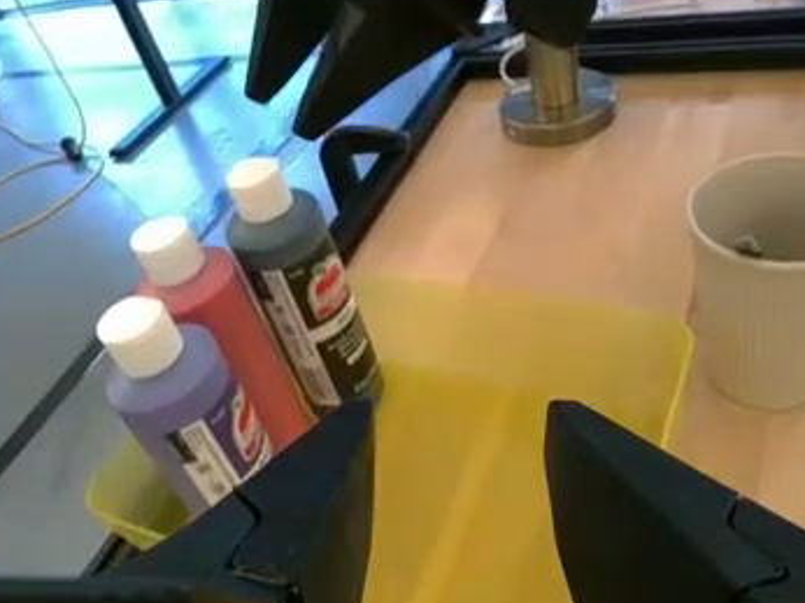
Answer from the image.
### To tow the ribbed pale cup closer to the centre of the photo, which side of it should the rope be tied to, left or right?
A. left B. right
A

### If the camera were rotated 180 degrees about its viewing axis, would the ribbed pale cup appear to the right of the gripper?
A. yes B. no
B

